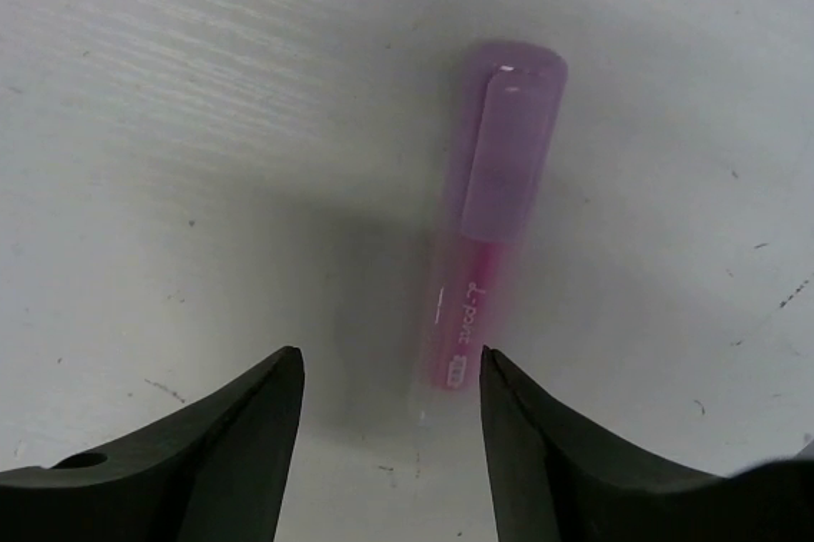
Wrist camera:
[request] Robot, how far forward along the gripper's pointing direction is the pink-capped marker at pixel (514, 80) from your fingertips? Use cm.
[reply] About 3.3 cm.
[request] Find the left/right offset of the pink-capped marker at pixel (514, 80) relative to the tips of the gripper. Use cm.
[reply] Right 2.8 cm.
